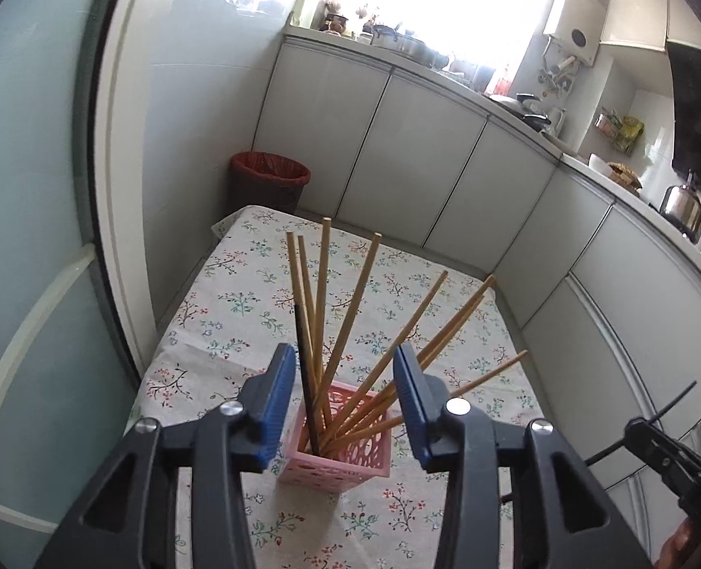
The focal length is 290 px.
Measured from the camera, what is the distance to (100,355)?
0.242m

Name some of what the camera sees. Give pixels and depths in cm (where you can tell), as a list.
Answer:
- small pink plastic lattice holder (356, 460)
- white floral cloth (242, 283): 40.8 cm

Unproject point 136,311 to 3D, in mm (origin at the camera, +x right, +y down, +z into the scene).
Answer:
(-266, 35, 295)

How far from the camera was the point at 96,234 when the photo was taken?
18.5 cm

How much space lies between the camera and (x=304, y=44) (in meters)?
0.687

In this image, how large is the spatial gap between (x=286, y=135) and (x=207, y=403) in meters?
0.879

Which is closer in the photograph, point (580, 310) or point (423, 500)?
point (423, 500)

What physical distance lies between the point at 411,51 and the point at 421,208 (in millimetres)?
590

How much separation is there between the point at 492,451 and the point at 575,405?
0.932 metres

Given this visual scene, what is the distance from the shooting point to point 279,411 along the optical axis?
0.086 meters

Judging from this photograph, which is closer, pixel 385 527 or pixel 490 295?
pixel 385 527

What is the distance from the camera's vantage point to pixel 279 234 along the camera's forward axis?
52.5 centimetres

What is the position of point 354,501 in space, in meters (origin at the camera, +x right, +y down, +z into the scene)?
(0.005, 0.219, 0.238)

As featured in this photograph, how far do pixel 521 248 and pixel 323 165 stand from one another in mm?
883

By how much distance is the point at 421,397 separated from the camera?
0.087 meters

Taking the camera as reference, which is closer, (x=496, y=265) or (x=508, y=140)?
(x=508, y=140)

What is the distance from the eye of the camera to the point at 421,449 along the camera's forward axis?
0.073 m

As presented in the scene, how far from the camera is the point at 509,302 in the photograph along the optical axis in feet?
3.631
